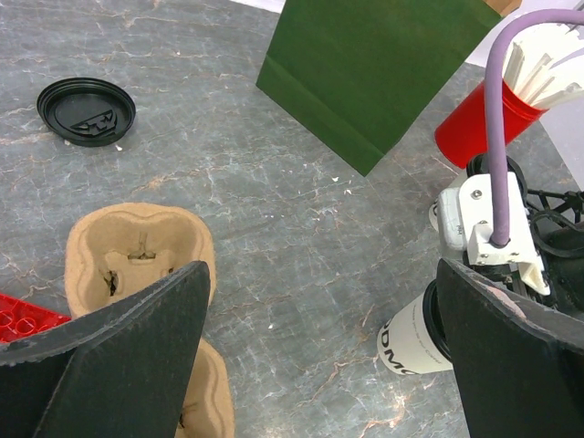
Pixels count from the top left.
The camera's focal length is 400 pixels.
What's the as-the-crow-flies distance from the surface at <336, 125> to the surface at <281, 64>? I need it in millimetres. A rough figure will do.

108 millimetres

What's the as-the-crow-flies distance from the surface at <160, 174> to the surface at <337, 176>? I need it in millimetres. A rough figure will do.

229 millimetres

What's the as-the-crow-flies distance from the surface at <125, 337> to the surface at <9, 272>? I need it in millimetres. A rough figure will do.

336 millimetres

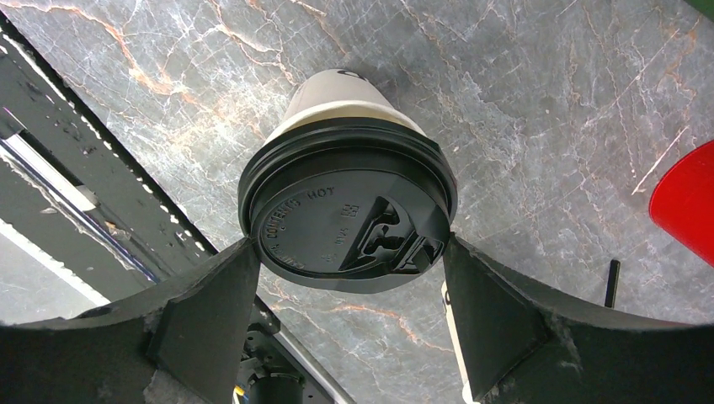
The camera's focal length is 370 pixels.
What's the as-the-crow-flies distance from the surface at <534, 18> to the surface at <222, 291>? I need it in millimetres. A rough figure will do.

256 millimetres

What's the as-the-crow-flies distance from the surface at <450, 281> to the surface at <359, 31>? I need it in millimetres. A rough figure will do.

175 millimetres

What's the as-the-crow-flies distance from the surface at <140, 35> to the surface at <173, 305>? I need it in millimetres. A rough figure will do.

214 millimetres

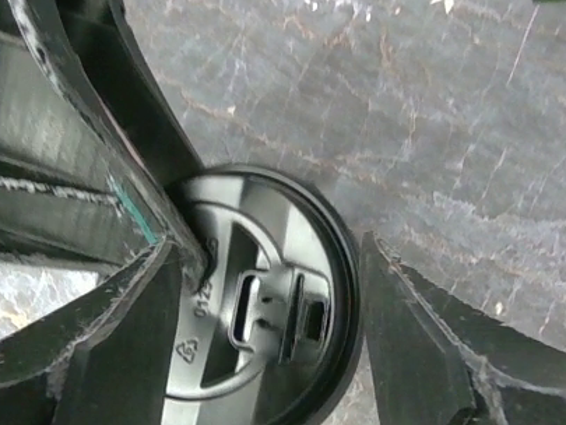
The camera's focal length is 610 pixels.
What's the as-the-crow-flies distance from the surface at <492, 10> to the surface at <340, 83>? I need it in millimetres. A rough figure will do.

87 millimetres

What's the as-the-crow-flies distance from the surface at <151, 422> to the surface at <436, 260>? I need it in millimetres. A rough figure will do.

198 millimetres

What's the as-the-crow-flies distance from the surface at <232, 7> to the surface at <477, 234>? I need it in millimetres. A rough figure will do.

187 millimetres

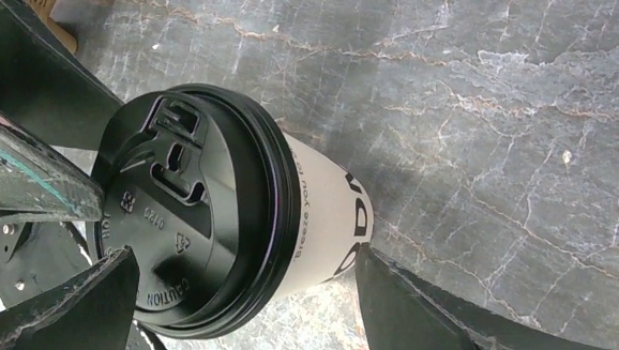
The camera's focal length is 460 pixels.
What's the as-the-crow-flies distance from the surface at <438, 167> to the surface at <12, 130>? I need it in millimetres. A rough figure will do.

180 millimetres

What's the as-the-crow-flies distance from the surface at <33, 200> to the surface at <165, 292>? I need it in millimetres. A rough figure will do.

57 millimetres

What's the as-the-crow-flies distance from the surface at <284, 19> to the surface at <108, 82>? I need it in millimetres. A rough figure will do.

164 millimetres

